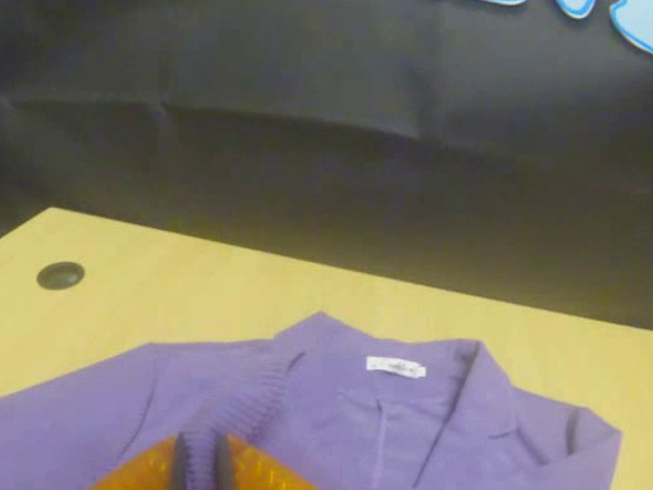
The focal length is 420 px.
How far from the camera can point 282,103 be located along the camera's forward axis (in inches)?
15.19

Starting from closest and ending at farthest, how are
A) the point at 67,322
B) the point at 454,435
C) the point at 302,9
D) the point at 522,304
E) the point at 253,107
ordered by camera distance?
the point at 454,435, the point at 67,322, the point at 302,9, the point at 253,107, the point at 522,304

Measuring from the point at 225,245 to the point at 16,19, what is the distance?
18.35 inches

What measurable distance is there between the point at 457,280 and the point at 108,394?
36.3 cm

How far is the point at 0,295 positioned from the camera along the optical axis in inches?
11.97

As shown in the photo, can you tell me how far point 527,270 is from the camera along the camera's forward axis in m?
0.419

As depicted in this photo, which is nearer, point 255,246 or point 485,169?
point 485,169

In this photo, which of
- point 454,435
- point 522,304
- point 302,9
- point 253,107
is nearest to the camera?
point 454,435

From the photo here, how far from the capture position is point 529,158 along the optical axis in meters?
0.364

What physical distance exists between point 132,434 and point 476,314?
34.0cm

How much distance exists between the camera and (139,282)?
1.220ft

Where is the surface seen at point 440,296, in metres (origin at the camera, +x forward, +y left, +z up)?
(0.427, -0.125, -0.060)

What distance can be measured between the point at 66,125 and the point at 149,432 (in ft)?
1.436

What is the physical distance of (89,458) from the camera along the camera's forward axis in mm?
187

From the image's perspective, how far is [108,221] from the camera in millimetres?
466

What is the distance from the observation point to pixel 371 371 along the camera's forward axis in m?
0.311

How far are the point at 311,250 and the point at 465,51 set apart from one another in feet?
0.940

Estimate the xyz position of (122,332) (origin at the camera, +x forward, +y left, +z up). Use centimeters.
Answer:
(30.4, 16.6, -8.5)

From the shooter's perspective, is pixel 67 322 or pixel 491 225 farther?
pixel 491 225

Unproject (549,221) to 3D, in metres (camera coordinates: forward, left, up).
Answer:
(0.388, -0.240, 0.028)

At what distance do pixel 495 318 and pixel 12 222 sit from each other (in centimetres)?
68.3

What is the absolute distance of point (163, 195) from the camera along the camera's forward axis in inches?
17.96

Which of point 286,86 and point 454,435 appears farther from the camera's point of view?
point 286,86
